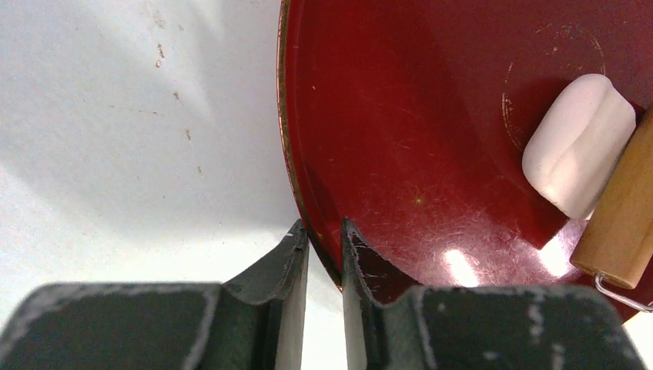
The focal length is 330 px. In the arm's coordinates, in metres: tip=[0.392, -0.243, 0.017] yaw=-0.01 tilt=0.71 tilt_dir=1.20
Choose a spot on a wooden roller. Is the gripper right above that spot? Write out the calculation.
Wooden roller: pixel (613, 252)
Spot straight below the gripper: (325, 227)
Error right in the image ≈ 0.145 m
Error up in the image ≈ -0.020 m
Image right, in the arm's axes = (cos(yaw), sin(yaw)) = (cos(-0.01), sin(-0.01)) = (1.000, -0.010)
Image up, in the arm's axes = (-sin(yaw), cos(yaw)) = (0.010, 1.000)
Move = error right · image right + error up · image up = 0.145 · (1.000, -0.010) + (-0.020) · (0.010, 1.000) = (0.145, -0.021) m
New position = tip + move = (0.392, -0.243) + (0.145, -0.021) = (0.537, -0.264) m
Distance to move = √(0.145² + (-0.021)²) = 0.147 m
Lined up (within 0.02 m)? 0.147 ≥ 0.02, so no
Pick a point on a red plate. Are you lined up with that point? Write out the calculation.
Red plate: pixel (423, 82)
Spot straight below the gripper: (325, 227)
Error right in the image ≈ 0.046 m
Error up in the image ≈ 0.063 m
Image right, in the arm's axes = (cos(yaw), sin(yaw)) = (cos(-0.01), sin(-0.01)) = (1.000, -0.010)
Image up, in the arm's axes = (-sin(yaw), cos(yaw)) = (0.010, 1.000)
Move = error right · image right + error up · image up = 0.046 · (1.000, -0.010) + 0.063 · (0.010, 1.000) = (0.047, 0.063) m
New position = tip + move = (0.392, -0.243) + (0.047, 0.063) = (0.439, -0.180) m
Distance to move = √(0.047² + 0.063²) = 0.079 m
Lined up (within 0.02 m)? 0.079 ≥ 0.02, so no
